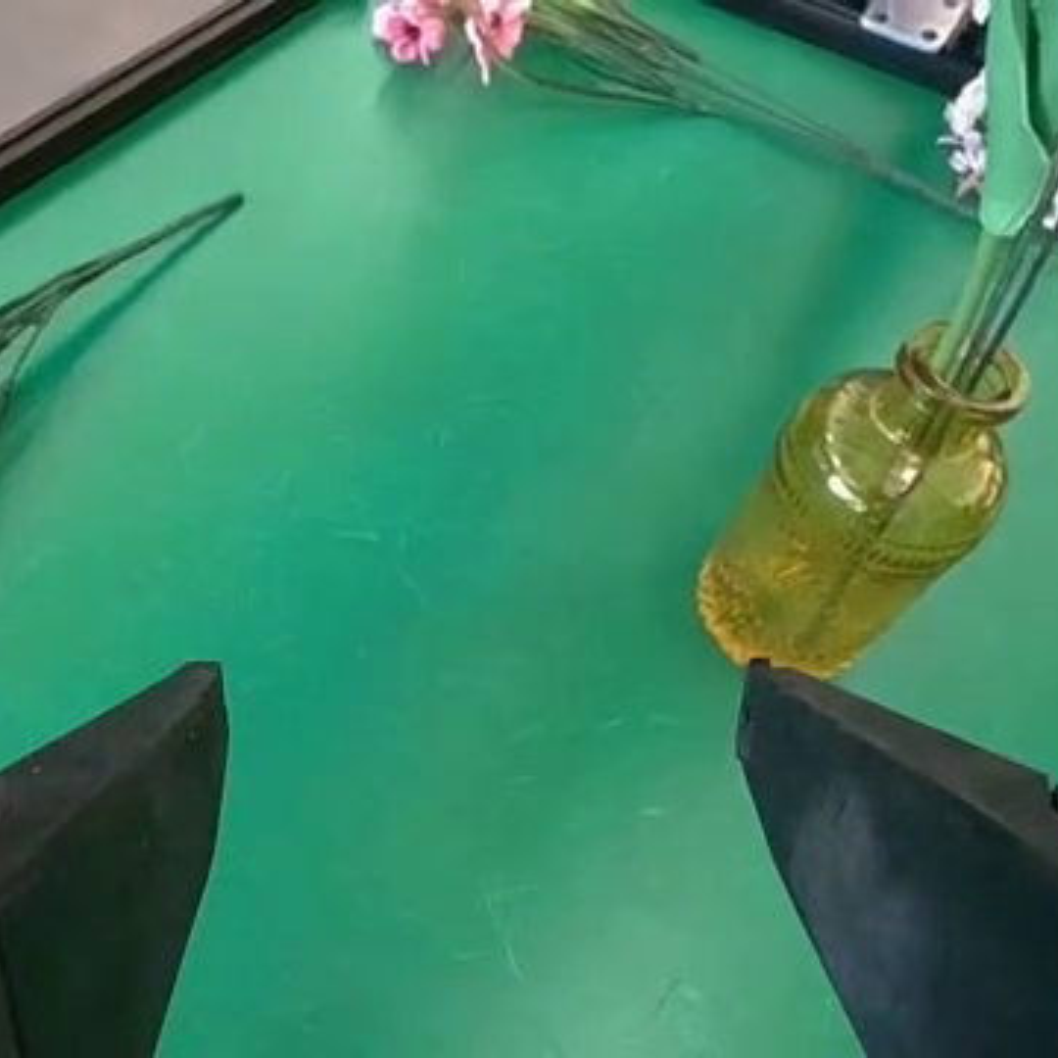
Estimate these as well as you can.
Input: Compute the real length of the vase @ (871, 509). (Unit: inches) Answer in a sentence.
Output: Tip to tip, the vase @ (871, 509) measures about 4.8in.
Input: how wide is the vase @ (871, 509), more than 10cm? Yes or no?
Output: No.
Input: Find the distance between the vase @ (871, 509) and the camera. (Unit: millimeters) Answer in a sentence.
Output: Seen from the camera, the vase @ (871, 509) lies at a depth of 259mm.
